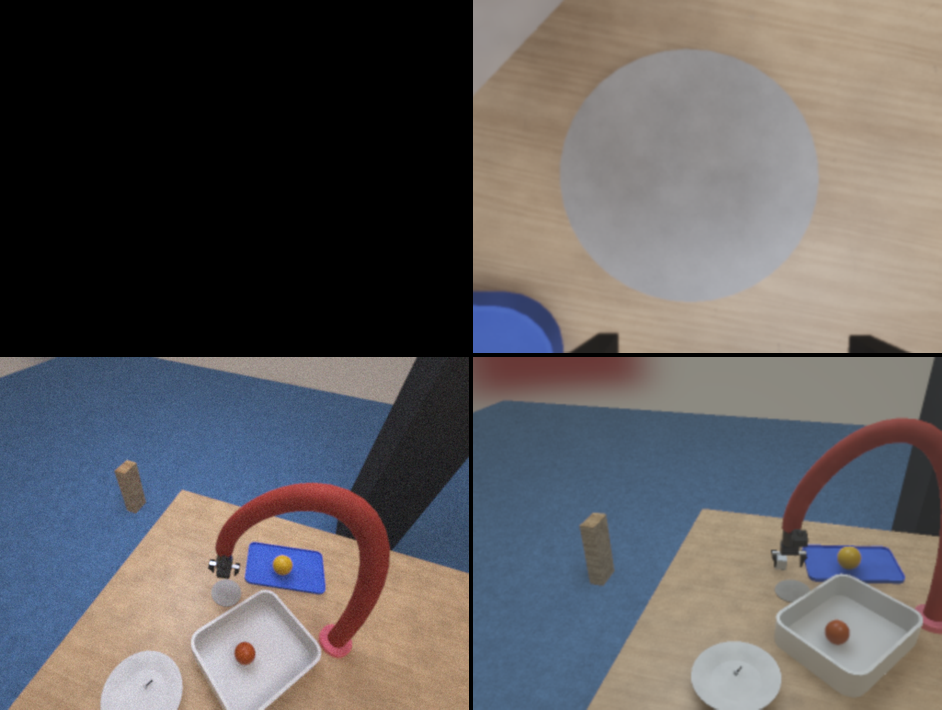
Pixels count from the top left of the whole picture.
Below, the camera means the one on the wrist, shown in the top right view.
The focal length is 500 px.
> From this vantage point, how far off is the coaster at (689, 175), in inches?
Roughly 7.3 inches.
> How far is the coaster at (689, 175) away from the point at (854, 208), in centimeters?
Roughly 6.4 centimeters.
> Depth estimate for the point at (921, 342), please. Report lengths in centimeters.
Roughly 20.3 centimeters.
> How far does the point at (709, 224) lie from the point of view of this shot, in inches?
Roughly 7.4 inches.
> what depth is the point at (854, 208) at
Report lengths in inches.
Roughly 7.5 inches.
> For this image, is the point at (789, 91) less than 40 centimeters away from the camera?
Yes.
